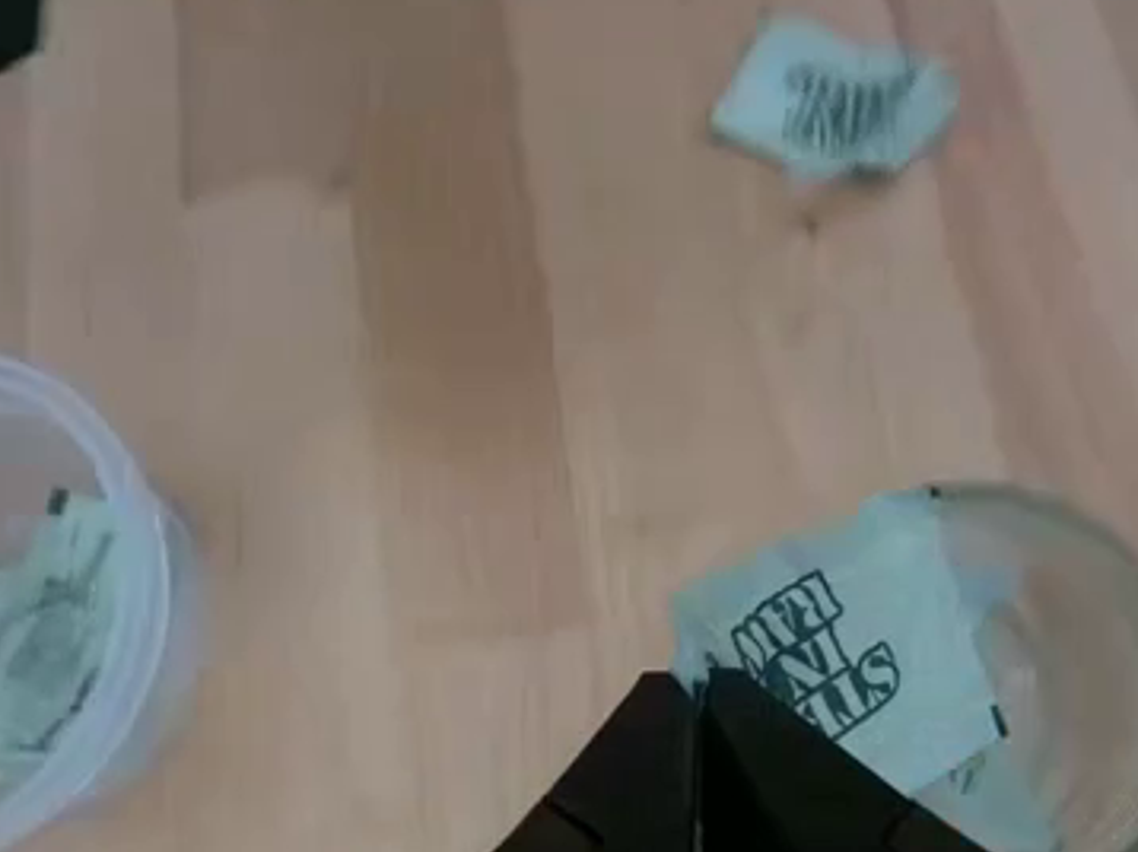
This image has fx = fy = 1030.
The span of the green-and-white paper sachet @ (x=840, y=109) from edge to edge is five centimetres.
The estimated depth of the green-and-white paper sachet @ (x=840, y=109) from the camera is twenty-five centimetres.
